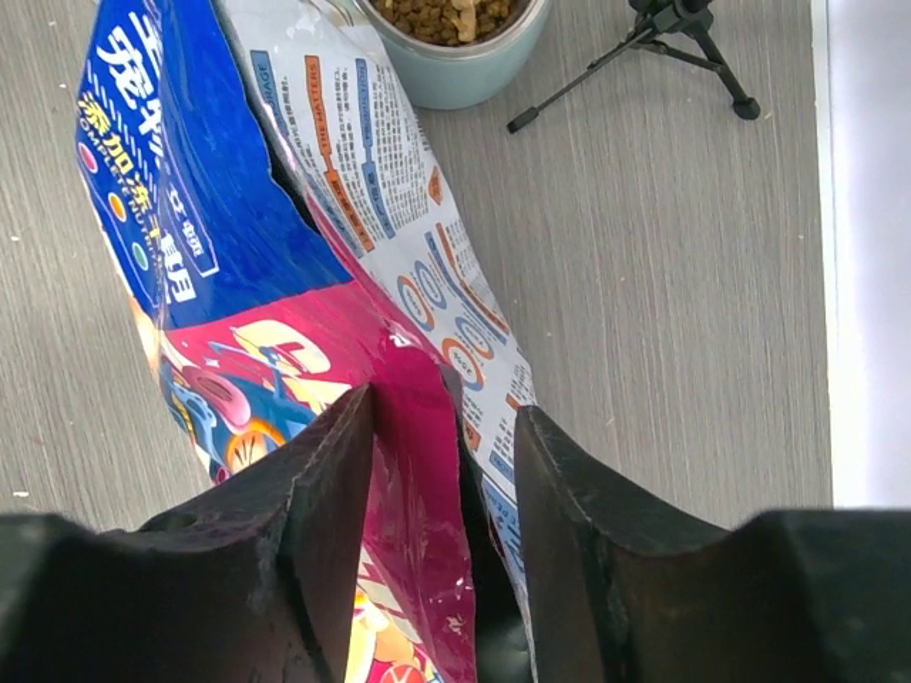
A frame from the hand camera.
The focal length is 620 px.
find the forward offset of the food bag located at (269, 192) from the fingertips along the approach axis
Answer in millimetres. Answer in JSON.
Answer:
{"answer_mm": 46}
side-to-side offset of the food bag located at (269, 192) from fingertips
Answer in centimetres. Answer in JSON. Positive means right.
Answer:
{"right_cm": -4.4}
